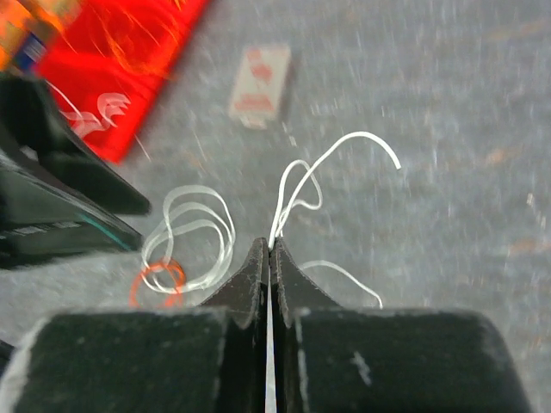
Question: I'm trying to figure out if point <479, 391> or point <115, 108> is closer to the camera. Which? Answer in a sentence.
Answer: Point <479, 391> and point <115, 108> differ in depth, and the closer of them is point <479, 391>.

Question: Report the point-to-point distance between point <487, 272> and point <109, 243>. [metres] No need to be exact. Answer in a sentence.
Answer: A straight line from point <487, 272> to point <109, 243> would be 0.34 m long.

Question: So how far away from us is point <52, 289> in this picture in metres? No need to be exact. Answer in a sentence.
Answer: Point <52, 289> is at a depth of 0.45 m.

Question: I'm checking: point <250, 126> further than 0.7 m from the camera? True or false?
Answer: false

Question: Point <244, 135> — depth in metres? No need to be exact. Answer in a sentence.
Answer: From the lens, point <244, 135> is about 0.46 m away.

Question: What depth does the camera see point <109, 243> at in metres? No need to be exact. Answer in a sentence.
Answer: The distance between the lens and point <109, 243> is 0.21 m.

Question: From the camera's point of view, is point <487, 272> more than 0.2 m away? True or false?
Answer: true

